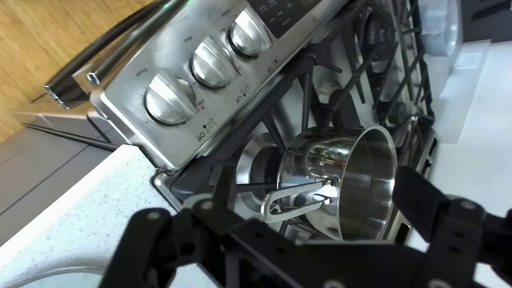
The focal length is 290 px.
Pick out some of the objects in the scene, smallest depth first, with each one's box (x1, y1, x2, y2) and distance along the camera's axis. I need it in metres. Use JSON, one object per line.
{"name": "stainless steel gas stove", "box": [88, 0, 436, 218], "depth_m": 0.333}
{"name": "stainless steel saucepan", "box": [261, 126, 397, 240], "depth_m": 0.370}
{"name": "clear plastic container", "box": [419, 0, 460, 56], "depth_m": 0.785}

